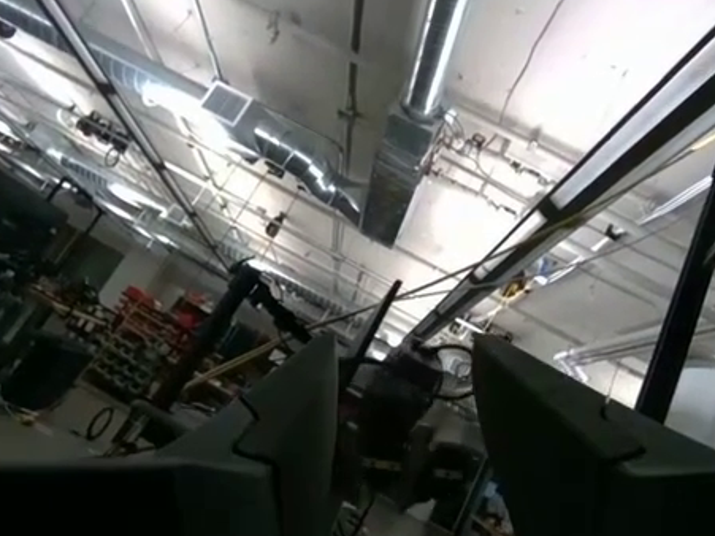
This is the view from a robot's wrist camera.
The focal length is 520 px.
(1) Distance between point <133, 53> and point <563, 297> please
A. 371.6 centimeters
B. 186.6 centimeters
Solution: A
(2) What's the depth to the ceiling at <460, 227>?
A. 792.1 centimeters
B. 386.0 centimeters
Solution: B
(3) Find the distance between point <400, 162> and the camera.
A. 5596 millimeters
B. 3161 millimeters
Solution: B
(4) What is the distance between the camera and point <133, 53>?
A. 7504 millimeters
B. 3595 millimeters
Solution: B
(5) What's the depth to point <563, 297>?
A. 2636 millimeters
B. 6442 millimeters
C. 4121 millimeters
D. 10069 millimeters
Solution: C
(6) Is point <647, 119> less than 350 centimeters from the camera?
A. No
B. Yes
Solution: B
